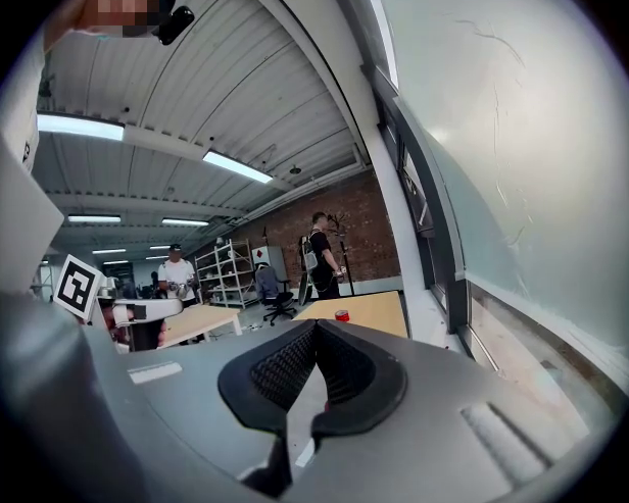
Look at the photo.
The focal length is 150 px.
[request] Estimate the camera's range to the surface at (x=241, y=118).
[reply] 4.7 feet
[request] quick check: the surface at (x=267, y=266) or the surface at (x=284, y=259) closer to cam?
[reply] the surface at (x=267, y=266)
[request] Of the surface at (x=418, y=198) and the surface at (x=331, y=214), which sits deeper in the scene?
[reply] the surface at (x=331, y=214)
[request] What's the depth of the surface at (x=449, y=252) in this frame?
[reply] 2.4 feet
